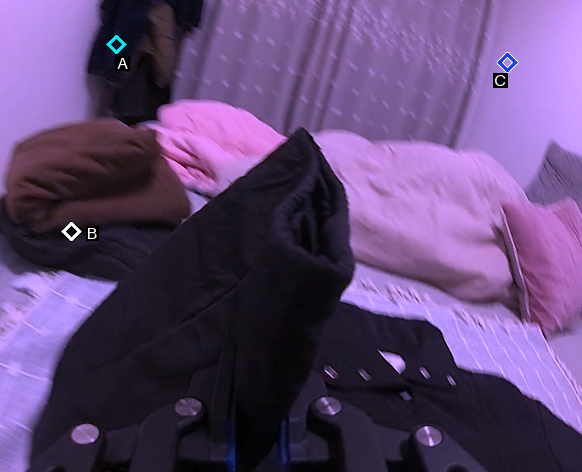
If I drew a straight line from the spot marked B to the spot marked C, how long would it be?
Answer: 250.3 cm
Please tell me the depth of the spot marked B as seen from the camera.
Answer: 38.8 cm
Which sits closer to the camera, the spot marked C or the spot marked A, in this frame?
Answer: The spot marked A
